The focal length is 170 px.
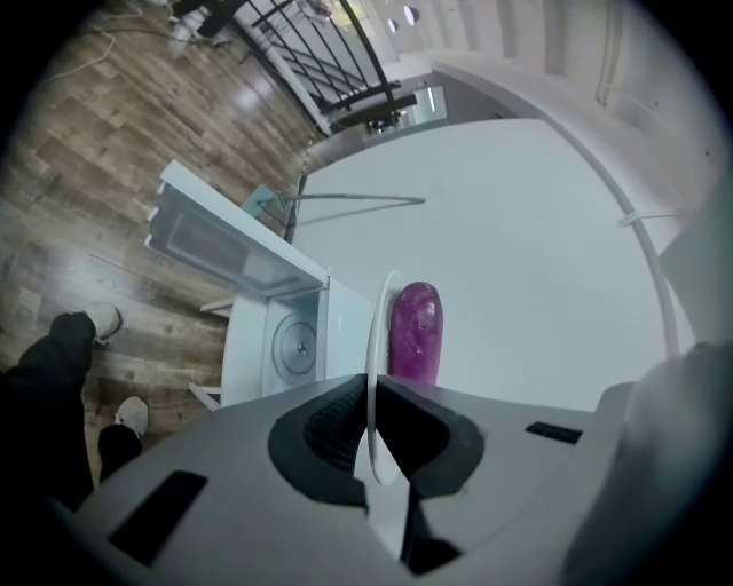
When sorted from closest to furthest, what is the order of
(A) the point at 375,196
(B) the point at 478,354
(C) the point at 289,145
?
(B) the point at 478,354 < (A) the point at 375,196 < (C) the point at 289,145

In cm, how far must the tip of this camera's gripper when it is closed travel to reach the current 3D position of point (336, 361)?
29.1

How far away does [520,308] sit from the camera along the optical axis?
486 millimetres

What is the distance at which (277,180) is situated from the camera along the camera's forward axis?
1082mm

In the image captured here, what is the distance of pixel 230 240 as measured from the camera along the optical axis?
0.759ft

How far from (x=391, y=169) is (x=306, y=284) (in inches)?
36.36

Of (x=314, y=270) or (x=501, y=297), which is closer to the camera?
(x=314, y=270)

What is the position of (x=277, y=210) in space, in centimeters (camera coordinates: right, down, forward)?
(-62.7, -56.5, 105.6)

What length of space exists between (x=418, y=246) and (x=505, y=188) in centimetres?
53.1

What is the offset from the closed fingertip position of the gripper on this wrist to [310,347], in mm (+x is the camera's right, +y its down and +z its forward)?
(-207, 143, 461)

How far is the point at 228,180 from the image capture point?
726 mm

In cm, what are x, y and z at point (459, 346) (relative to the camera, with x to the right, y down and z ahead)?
(31.2, 18.8, 53.5)

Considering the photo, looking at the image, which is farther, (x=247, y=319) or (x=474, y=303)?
(x=474, y=303)

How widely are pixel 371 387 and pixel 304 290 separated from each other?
1.200ft

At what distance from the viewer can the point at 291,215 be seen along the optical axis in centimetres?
110.9

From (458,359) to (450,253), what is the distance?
0.400 m

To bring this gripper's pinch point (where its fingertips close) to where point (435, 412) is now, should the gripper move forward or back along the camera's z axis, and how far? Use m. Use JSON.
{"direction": "back", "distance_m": 0.050}

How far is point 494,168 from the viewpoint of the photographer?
66.0 cm

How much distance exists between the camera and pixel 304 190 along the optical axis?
3.900ft

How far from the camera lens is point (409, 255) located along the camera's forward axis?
70.2 cm

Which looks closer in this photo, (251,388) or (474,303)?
(251,388)

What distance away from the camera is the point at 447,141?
2.714ft

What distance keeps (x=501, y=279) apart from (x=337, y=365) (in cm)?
61.5

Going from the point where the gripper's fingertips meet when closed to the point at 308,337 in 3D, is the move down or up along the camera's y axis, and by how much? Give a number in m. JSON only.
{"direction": "down", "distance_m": 0.107}

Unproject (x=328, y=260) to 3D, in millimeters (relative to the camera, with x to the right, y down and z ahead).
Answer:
(-203, -158, 859)

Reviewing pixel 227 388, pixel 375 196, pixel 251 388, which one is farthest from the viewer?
pixel 375 196

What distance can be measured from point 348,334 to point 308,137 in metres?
2.184
